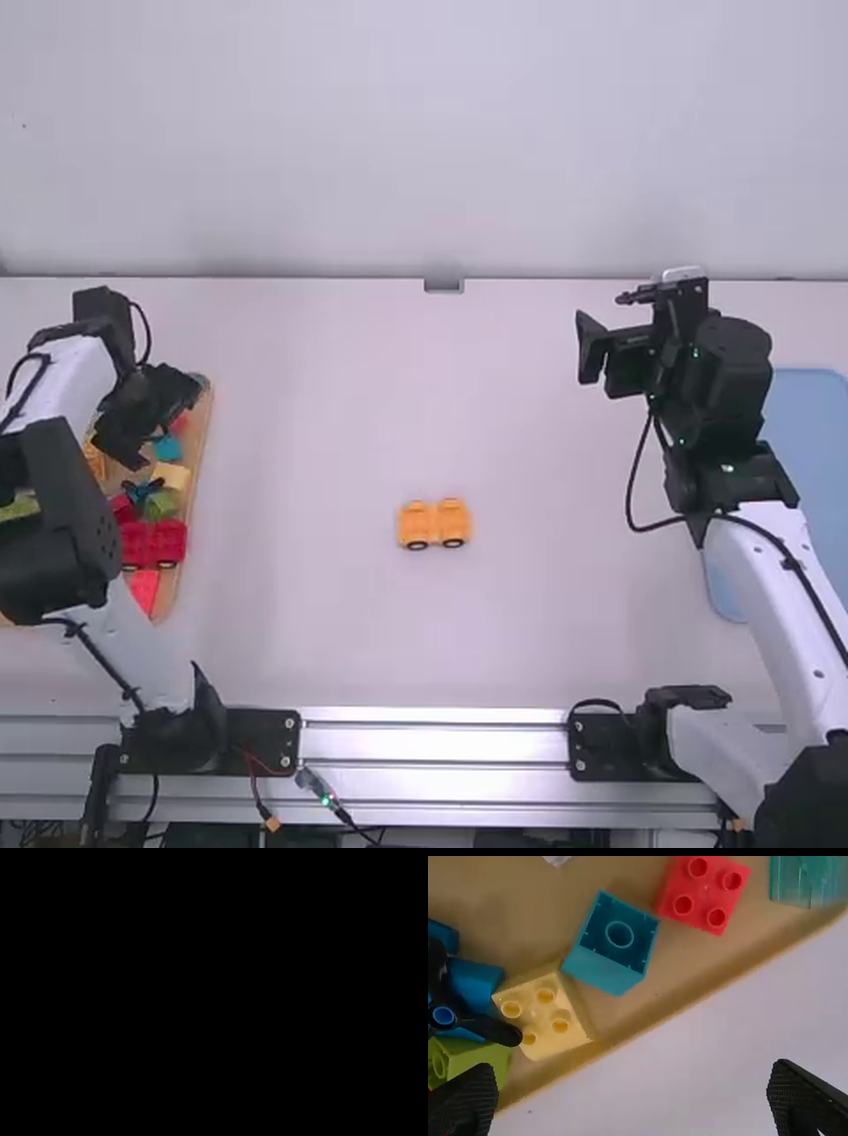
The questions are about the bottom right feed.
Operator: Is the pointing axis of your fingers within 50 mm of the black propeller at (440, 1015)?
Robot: Nope
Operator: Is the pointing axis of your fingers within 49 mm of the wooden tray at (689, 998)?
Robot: Yep
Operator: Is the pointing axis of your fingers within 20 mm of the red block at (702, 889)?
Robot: Nope
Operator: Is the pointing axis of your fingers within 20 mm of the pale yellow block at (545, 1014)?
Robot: Nope
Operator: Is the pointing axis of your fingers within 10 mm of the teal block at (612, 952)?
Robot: Nope
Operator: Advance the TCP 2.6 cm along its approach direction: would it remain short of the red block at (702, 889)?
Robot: Yep
